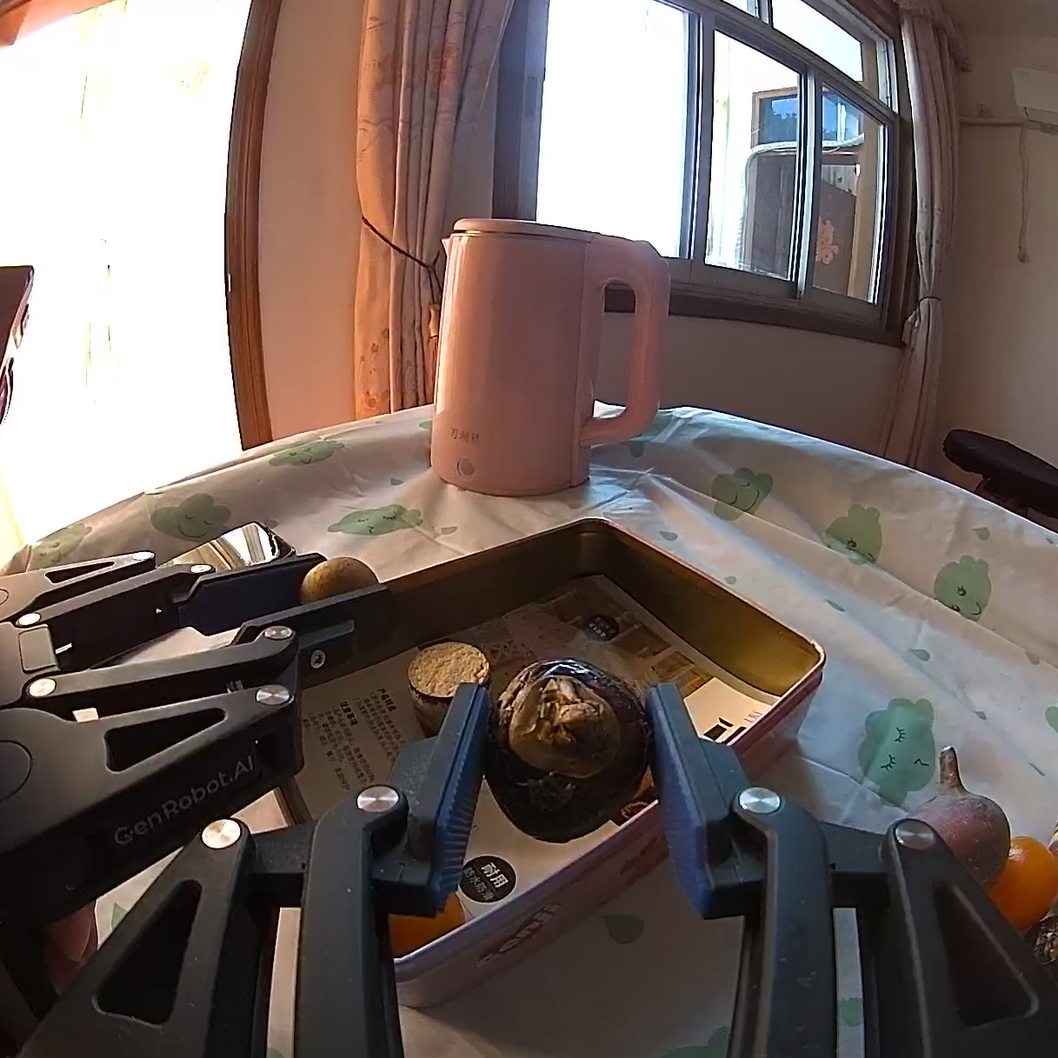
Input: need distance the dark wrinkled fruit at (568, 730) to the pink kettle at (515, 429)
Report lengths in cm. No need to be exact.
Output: 33 centimeters.
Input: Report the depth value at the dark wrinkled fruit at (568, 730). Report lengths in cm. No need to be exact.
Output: 10 centimeters.
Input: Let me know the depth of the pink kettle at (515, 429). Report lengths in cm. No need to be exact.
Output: 40 centimeters.
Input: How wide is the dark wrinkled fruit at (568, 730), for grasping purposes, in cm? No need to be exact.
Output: 3 centimeters.
